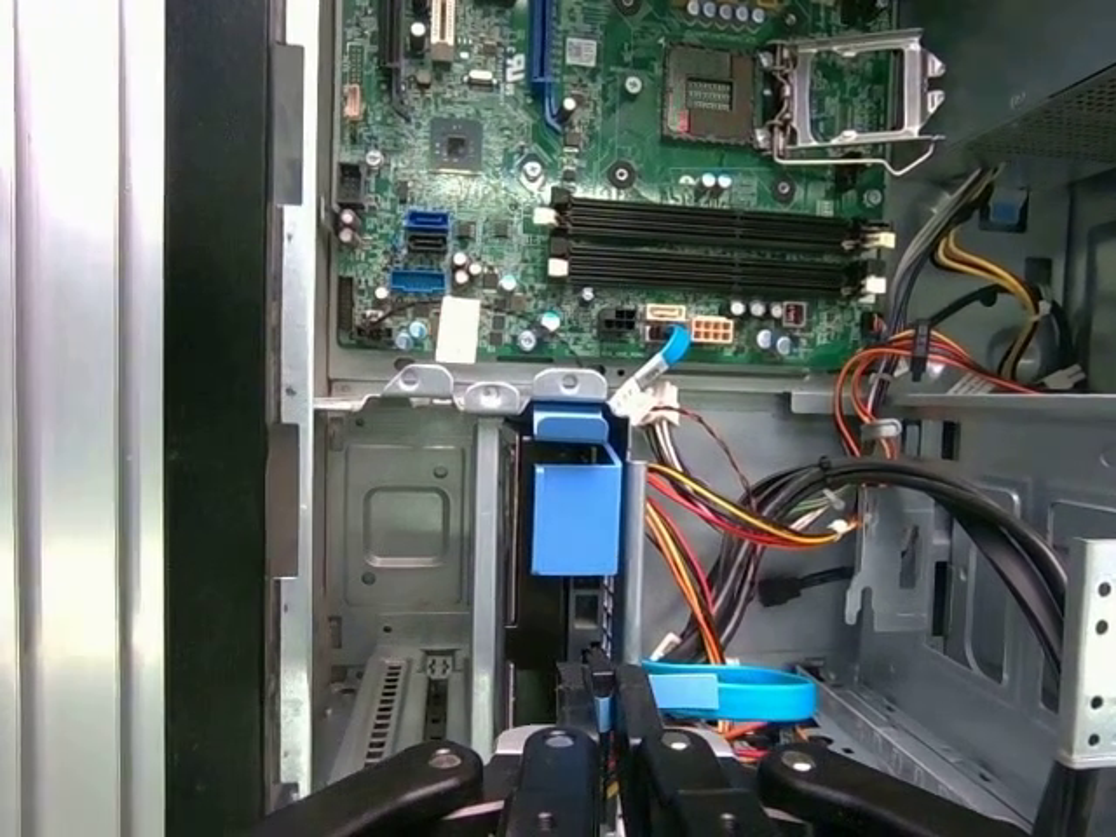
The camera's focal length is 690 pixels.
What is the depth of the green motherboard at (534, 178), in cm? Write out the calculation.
Physical size ~ 24.2 cm
Opposite edges: (337, 175), (884, 185)
Size in pixels = sqrt((884 - 337)**2 + (185 - 175)**2) = 547 px
Depth = focal length * physical size / size in pixels = 690 * 24.2 / 547 = 30.5 cm
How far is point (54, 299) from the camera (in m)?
0.287
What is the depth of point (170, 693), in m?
0.135
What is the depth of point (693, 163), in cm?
30.3
